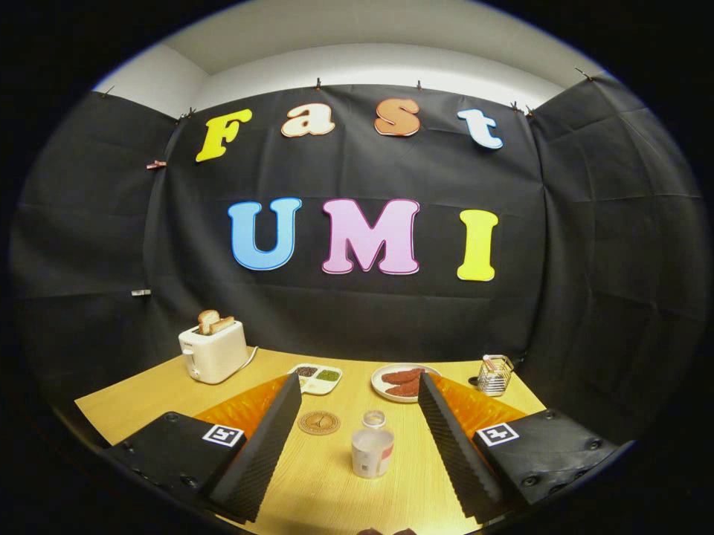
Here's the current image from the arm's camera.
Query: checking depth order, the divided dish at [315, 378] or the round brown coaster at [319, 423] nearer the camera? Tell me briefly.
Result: The round brown coaster is the nearer one.
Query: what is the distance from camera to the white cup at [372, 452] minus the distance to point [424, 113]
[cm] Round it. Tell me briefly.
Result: Depth difference is -61 centimetres.
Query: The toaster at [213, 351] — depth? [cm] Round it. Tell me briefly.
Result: Estimated at 53 centimetres.
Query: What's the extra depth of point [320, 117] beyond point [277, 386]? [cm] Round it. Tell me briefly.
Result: The gap is 74 centimetres.
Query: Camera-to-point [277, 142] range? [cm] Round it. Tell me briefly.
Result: Roughly 88 centimetres.
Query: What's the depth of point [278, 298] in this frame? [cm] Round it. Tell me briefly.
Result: I'd estimate 88 centimetres.
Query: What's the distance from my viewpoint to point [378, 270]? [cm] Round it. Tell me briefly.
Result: That's 85 centimetres.
